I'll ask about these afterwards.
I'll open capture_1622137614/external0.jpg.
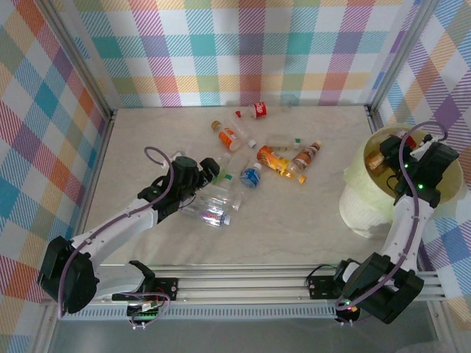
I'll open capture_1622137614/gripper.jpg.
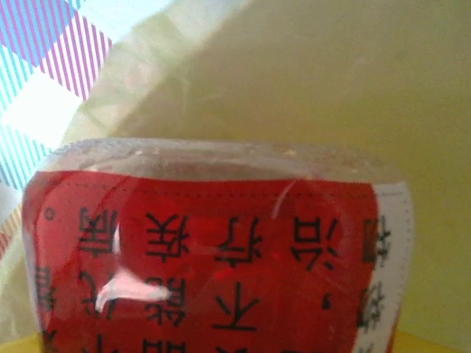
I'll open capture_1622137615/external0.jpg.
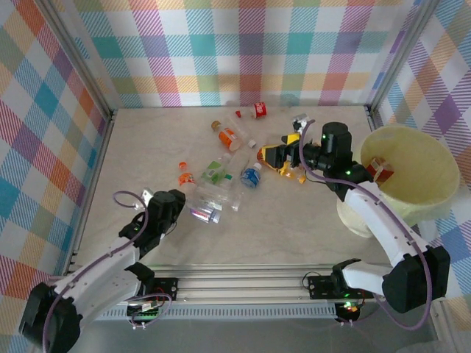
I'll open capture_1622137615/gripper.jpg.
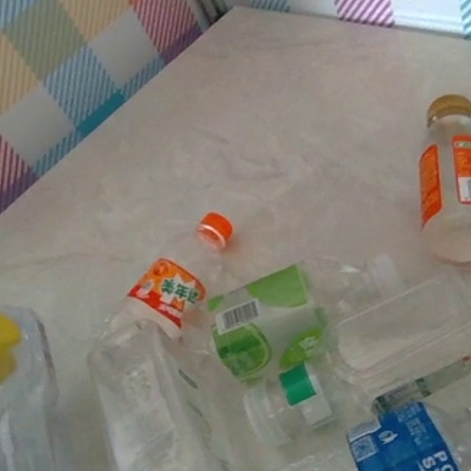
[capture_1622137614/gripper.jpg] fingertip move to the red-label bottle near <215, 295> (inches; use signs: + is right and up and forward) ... [0.0, 1.4, -1.0]
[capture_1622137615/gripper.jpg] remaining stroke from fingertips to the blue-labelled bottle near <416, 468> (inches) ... 4.9
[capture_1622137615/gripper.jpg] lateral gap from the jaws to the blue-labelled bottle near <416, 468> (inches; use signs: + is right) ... 3.6
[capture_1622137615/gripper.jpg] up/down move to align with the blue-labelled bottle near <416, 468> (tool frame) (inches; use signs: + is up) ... -7.2
